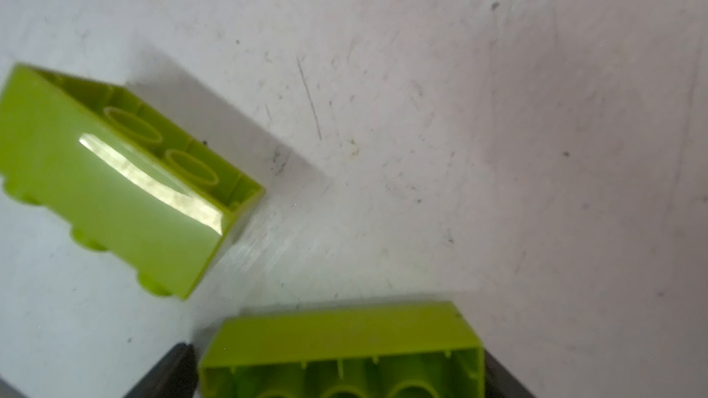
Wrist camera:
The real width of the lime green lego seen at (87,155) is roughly 0.048 m.
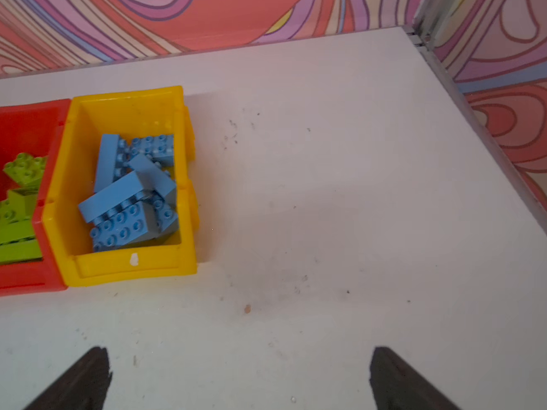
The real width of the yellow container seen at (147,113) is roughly 0.121 m.
